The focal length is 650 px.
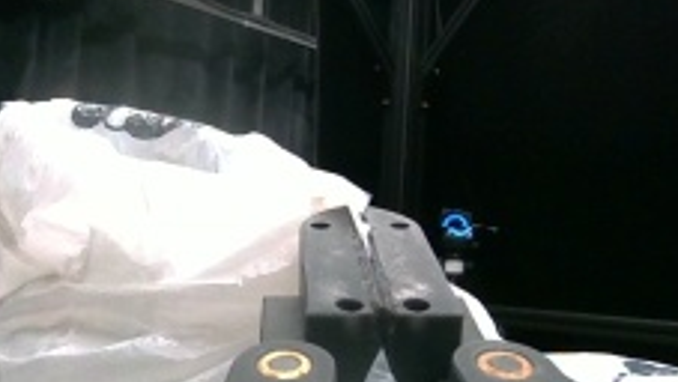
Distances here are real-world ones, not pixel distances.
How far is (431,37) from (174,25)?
113.3 centimetres

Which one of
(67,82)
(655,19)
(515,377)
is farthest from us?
(67,82)

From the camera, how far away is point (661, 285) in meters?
1.15

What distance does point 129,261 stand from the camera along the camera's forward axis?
12.9cm

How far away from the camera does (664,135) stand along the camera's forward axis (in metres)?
1.19

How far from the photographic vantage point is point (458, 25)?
1526 mm

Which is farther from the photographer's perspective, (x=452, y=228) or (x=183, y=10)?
(x=183, y=10)

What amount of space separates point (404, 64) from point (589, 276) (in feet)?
2.08

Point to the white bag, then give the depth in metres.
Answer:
(106, 273), 0.129 metres

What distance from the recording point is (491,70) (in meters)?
1.50

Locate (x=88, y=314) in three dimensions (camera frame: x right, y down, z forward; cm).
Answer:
(-5.0, 2.5, 12.5)

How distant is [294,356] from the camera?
0.241 ft

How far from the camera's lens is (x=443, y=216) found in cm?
153.7

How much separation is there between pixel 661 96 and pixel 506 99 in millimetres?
328

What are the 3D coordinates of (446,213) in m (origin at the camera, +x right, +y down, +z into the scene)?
(0.246, 0.054, 1.529)

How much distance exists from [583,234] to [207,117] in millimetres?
1517

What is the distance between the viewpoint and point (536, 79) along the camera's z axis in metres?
1.41
